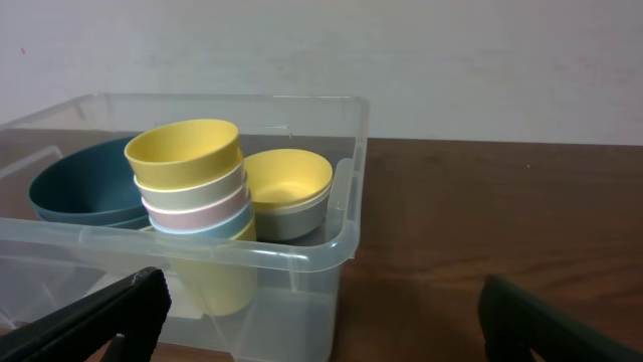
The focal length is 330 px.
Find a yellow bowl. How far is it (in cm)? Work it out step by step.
Pixel: (184, 161)
Edge pixels: (131, 165), (237, 143)
Span in the image = √((237 − 131)² + (165 − 143)²) = 108 px
Real span ≈ 6.4 cm
Depth = focal length × real span / span in the image = 330 × 6.4 / 108 = 19.6 cm
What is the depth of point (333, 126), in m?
0.396
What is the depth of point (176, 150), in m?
0.243
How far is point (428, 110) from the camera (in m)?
0.565
